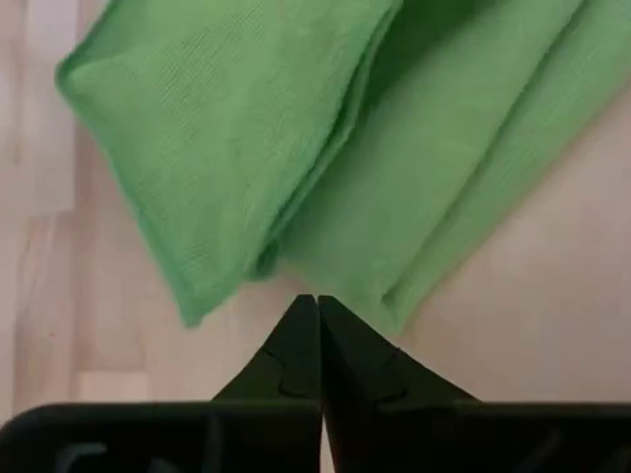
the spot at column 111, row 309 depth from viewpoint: 185 mm
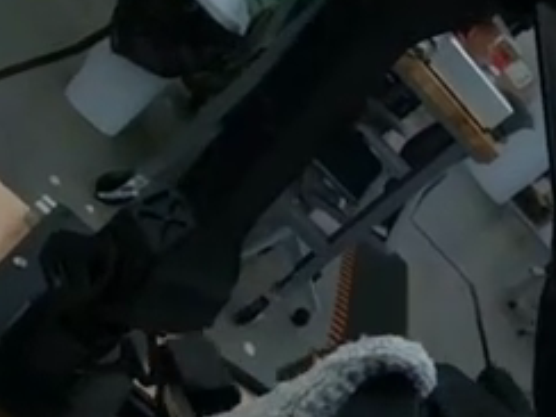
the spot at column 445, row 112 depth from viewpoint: 2229 mm
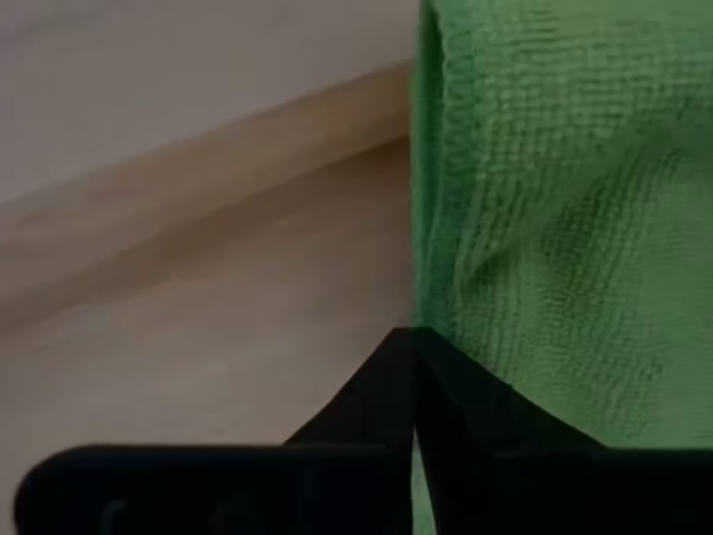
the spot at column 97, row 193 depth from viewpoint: 98 mm
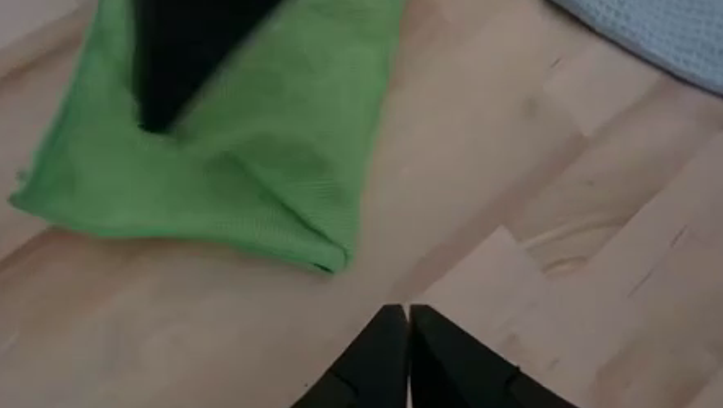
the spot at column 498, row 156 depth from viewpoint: 302 mm
